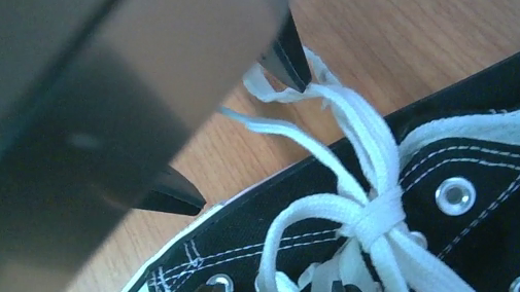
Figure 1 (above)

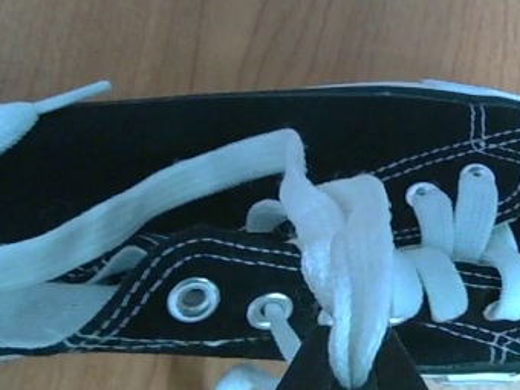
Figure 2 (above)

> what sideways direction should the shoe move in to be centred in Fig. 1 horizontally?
left
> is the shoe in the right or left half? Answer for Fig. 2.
right
